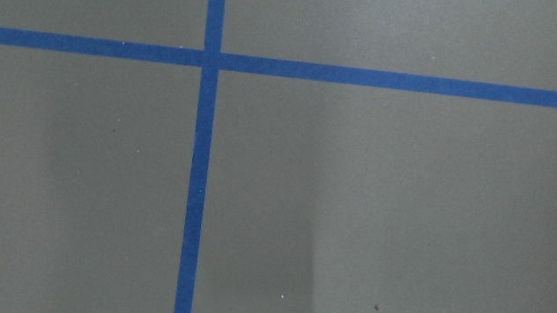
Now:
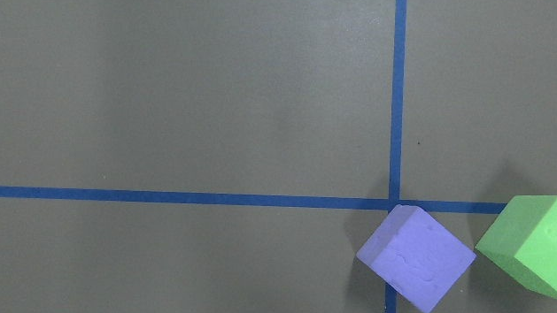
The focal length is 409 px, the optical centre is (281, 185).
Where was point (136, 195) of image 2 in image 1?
[480, 89]
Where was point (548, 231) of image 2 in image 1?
out of view
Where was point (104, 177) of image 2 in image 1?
[435, 57]
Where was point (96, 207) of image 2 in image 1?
[418, 102]
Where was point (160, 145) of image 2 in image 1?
[519, 17]
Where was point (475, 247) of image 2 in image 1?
out of view
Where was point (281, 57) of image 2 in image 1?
out of view
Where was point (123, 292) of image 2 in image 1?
[451, 232]
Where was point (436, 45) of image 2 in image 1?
out of view
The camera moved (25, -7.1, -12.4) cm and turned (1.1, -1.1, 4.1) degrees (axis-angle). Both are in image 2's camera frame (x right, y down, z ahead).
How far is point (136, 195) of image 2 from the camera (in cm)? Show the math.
Match in image 1: (480, 89)
Lens distortion: small
Without the rotation = (480, 89) rotated by (-1.1, 1.1, -4.1) degrees = (482, 82)
Disparity in x = 482 - 136 = 346 px
Pixels from centre = 482 - 281 = 201 px
Depth = (focal length * move right - pixels from centre * move ahead) / disparity = (409 * 25 - 201 * (-12.4)) / 346 = (10225 - (-2492.4)) / 346 = 12717.4 / 346 = 36.8 cm
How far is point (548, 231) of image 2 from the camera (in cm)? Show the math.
Match in image 1: out of view, so can't triangulate
Depth by eye ≈ 31.0 cm
